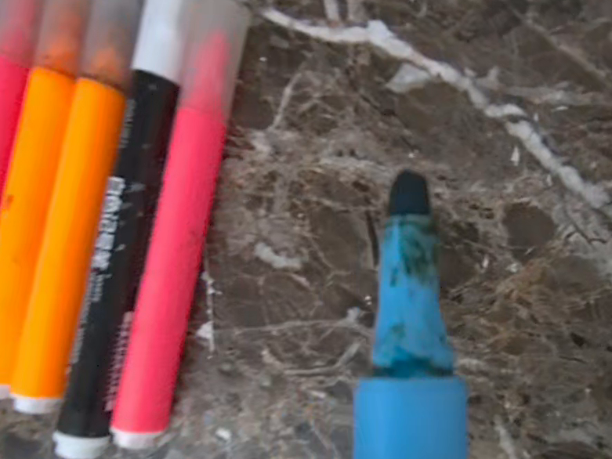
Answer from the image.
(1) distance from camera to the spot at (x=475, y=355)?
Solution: Approximately 15.5 cm.
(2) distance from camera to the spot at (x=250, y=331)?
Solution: Approximately 17.6 cm.
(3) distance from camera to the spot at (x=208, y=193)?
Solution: Approximately 17.9 cm.
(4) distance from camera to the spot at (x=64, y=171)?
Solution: Approximately 18.6 cm.
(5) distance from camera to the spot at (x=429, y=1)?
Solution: Approximately 17.6 cm.
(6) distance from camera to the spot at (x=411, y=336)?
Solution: Approximately 6.3 cm.
